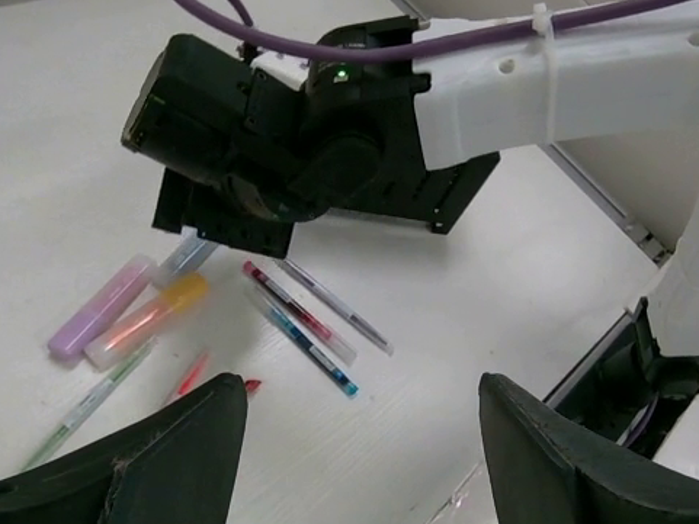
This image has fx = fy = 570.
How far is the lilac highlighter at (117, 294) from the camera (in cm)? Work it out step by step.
Actual size ≈ 12.0 cm
Endpoints: (55, 357), (152, 260)
Size in pixels = √((152 − 55)² + (357 − 260)²) = 137 px
Distance from the camera = focal length × actual size ÷ size in pixels = 570 × 12.0 ÷ 137 = 49.9 cm
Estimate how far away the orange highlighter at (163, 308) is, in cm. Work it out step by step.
Actual size ≈ 11.8 cm
Endpoints: (91, 361), (204, 278)
Size in pixels = √((204 − 91)² + (361 − 278)²) = 140 px
Distance from the camera = focal length × actual size ÷ size in pixels = 570 × 11.8 ÷ 140 = 48.0 cm
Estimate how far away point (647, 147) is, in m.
0.77
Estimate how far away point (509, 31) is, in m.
0.27
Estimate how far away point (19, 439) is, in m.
0.43
